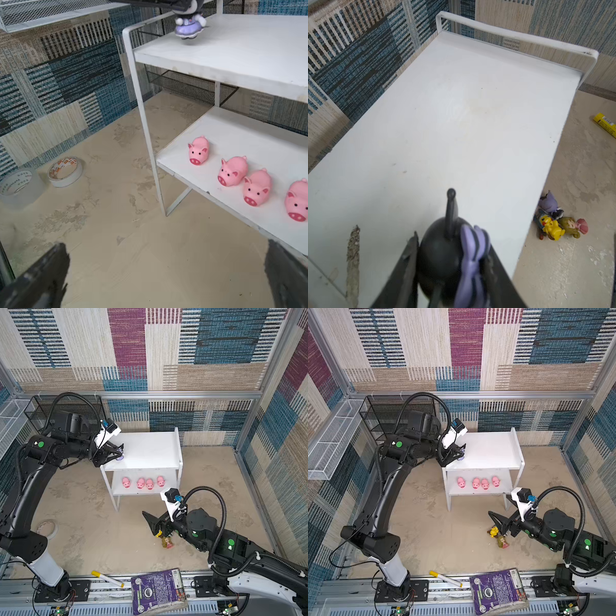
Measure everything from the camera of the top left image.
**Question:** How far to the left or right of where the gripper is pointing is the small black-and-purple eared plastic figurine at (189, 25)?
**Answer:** 27 mm right

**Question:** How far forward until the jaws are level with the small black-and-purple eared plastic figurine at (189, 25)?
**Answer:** 189 mm

